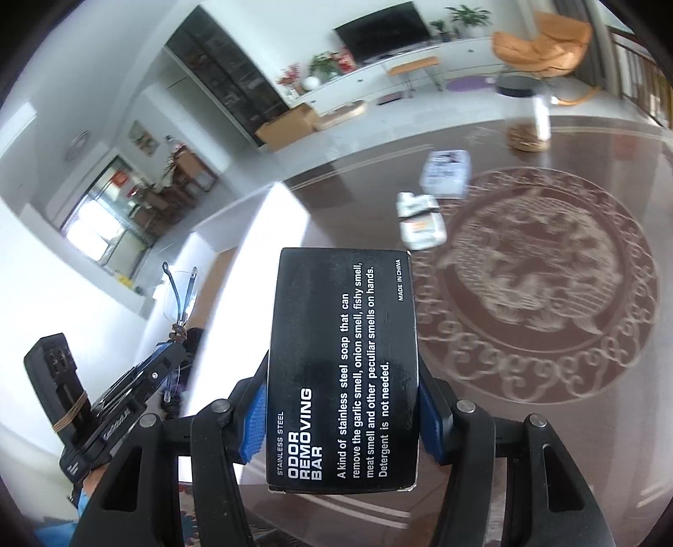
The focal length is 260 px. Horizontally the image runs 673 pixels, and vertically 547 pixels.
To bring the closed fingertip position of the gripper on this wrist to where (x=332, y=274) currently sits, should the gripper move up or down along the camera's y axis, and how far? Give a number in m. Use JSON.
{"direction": "up", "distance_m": 0.043}

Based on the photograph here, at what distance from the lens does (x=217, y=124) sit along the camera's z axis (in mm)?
3118

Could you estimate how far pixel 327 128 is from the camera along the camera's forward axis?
2349mm

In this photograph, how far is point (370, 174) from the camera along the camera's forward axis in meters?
0.486

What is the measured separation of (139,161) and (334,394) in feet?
18.549

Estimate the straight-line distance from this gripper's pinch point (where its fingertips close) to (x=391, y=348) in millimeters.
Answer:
40

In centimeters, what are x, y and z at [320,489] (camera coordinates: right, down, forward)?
(-0.7, 7.4, 7.5)

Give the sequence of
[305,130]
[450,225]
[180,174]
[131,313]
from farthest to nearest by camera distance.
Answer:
[180,174] → [305,130] → [131,313] → [450,225]

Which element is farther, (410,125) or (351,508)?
(410,125)

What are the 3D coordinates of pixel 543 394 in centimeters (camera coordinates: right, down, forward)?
(18.6, 9.7, 16.9)

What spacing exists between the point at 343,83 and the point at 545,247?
2.858 meters

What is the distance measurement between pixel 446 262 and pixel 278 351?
0.260m

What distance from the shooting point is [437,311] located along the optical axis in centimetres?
27.3

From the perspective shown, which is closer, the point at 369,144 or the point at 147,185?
the point at 369,144

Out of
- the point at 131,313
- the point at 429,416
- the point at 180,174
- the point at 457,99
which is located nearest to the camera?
the point at 429,416

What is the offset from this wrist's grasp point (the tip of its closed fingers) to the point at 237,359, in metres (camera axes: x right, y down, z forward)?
(-0.133, 0.053, 0.177)

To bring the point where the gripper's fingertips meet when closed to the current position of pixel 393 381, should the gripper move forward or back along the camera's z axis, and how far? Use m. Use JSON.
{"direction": "back", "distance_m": 0.038}

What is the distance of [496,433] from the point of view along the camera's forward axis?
6.4 centimetres

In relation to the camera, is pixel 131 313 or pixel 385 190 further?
pixel 131 313

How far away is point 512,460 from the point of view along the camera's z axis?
58 millimetres

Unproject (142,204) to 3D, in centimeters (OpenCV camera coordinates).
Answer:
(-375.3, -159.9, 367.1)

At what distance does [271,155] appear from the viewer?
283.0 cm

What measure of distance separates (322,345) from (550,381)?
224 millimetres

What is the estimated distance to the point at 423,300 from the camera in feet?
0.952

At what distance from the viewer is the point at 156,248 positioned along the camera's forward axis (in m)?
3.917

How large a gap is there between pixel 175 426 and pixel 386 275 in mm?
102

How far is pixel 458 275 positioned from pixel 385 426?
0.786 feet
